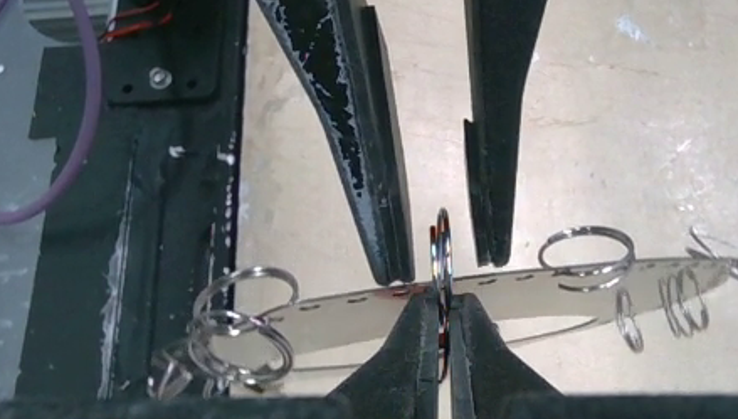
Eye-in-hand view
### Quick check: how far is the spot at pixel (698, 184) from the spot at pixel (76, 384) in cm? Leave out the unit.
36.2

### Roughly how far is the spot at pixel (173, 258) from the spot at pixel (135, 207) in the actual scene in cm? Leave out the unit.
4.1

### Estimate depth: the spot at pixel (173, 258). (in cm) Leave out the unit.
43.6

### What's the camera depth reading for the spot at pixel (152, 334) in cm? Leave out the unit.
42.1

